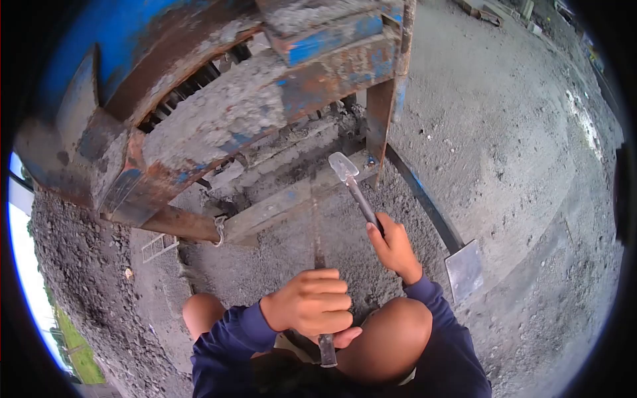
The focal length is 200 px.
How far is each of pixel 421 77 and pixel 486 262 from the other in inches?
33.84

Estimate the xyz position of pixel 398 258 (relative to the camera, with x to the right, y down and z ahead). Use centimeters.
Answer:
(13.7, 11.2, 32.5)

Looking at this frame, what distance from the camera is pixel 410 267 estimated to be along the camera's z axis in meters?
0.321

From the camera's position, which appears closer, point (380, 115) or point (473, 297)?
point (380, 115)

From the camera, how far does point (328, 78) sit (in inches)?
6.78

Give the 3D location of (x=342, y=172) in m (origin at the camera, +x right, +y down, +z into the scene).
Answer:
(0.034, -0.035, 0.316)

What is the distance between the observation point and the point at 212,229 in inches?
16.81

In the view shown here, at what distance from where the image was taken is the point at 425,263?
559mm

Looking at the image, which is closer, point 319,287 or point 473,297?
point 319,287

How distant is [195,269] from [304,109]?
0.817 metres

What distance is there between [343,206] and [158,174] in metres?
0.548

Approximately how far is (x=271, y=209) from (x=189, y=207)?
64.0 cm

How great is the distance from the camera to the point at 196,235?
14.24 inches

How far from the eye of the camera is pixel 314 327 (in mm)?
178

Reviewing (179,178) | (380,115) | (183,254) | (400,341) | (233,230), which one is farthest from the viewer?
(183,254)

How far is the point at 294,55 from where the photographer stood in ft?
0.451

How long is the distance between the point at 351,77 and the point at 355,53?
0.096 feet

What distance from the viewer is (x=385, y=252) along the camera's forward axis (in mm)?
331

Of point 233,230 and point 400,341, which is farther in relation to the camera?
point 233,230

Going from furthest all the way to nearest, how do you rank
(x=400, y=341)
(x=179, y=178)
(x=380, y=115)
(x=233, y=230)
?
(x=233, y=230), (x=380, y=115), (x=400, y=341), (x=179, y=178)

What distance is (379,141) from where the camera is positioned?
36.8 centimetres

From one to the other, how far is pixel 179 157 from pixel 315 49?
16.3 cm

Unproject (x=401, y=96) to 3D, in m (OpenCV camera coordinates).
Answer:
(0.217, -0.265, 0.467)
